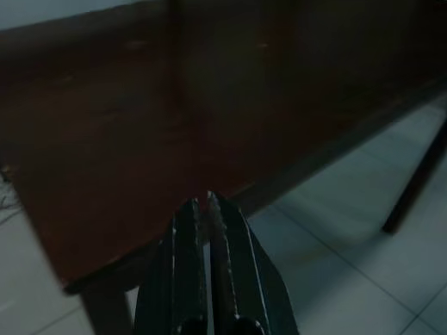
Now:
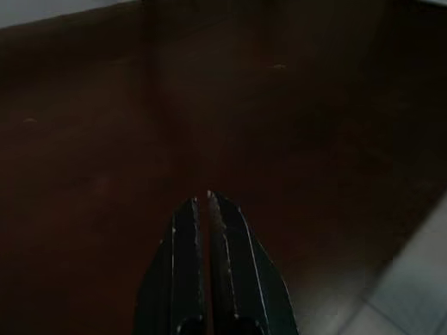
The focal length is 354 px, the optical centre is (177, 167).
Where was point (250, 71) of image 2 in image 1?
[229, 46]
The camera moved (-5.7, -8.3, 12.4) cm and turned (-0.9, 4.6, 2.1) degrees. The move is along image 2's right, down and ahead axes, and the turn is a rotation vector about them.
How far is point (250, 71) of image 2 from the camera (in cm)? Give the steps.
Same point in image 1: (229, 46)
Lens distortion: small
With the camera's turn undone = (229, 46) rotated by (0.9, -4.6, -2.1) degrees = (196, 39)
Disparity in x = 196 - 250 = -54 px
Pixels from centre = 196 - 177 = 19 px
Depth = (focal length * move right - pixels from centre * move ahead) / disparity = (354 * (-5.7) - 19 * 12.4) / (-54) = (-2017.8 - 235.6) / (-54) = -2253.4 / (-54) = 41.7 cm
